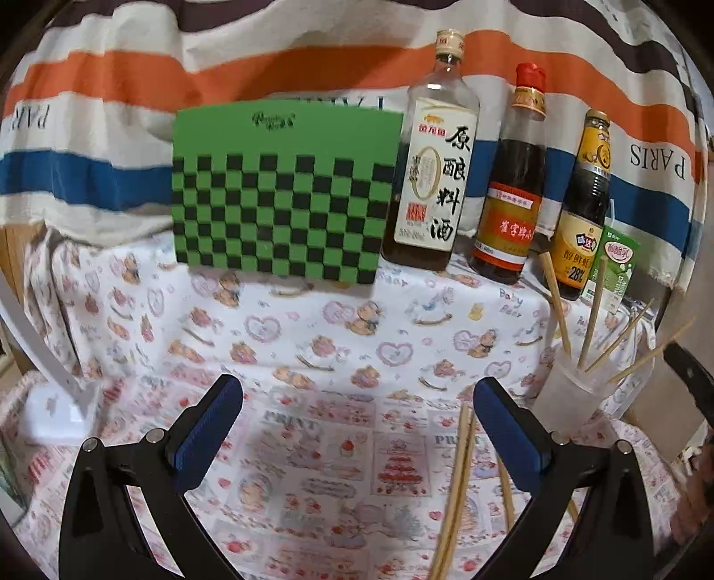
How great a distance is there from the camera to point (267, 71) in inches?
7.49

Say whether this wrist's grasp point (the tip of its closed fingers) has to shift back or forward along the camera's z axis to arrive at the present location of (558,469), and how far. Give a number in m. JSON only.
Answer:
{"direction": "back", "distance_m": 0.082}

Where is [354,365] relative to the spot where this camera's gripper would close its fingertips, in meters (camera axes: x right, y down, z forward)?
(0.000, 0.035, 0.145)

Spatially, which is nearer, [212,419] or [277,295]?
[212,419]

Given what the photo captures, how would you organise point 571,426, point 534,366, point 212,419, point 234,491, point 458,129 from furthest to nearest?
point 534,366 → point 571,426 → point 458,129 → point 234,491 → point 212,419

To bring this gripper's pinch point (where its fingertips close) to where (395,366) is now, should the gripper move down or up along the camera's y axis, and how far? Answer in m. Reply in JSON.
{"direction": "down", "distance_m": 0.036}

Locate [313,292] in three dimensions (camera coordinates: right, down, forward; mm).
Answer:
(-36, -5, 236)

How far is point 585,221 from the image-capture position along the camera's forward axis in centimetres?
21.9

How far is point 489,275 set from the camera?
268 mm

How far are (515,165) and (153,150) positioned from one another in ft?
1.233

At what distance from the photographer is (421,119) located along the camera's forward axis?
19.6cm

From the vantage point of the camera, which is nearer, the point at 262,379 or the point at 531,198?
the point at 531,198

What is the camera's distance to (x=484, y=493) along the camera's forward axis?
18.2 centimetres

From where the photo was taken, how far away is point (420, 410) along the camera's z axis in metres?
0.282

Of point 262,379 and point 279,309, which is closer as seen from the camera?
point 279,309

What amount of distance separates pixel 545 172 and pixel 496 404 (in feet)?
0.977

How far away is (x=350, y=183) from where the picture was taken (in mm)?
174

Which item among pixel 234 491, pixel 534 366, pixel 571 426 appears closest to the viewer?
pixel 234 491

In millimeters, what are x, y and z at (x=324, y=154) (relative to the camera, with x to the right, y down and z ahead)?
(-20, -96, 164)

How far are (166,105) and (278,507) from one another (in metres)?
0.386

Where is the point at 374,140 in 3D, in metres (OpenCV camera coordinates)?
(0.013, -0.104, 0.159)

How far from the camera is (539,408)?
26.0cm

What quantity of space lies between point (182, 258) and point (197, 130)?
0.108 m

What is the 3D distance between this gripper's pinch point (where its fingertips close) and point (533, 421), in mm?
85

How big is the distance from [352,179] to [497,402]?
156mm

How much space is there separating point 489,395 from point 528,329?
8.47 inches

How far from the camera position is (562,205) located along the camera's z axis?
0.803ft
